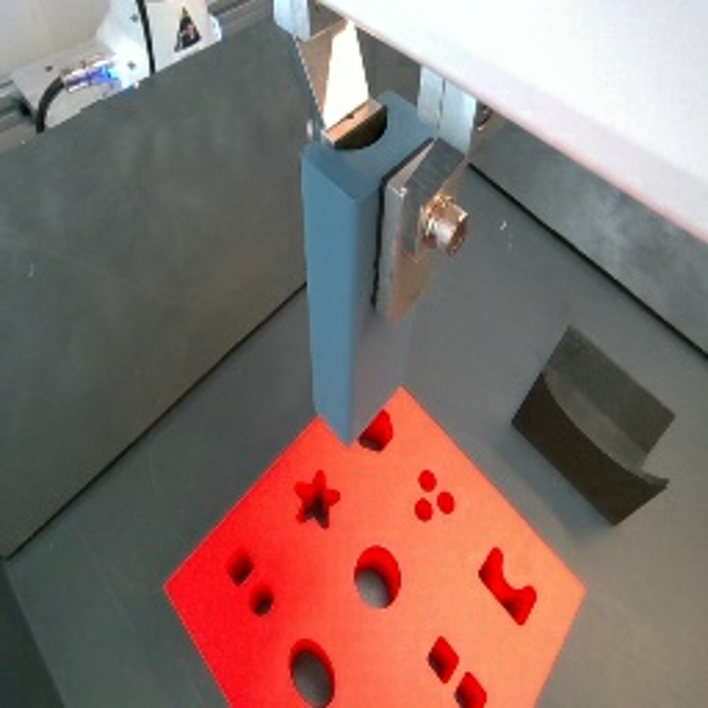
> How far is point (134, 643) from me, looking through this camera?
34.2 centimeters.
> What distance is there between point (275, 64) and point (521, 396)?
37.9 centimeters.
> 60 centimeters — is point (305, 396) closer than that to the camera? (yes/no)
Yes.
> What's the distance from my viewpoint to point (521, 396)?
46.9 centimeters.
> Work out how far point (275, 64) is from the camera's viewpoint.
46.4 centimeters.
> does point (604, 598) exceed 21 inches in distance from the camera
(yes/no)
No.
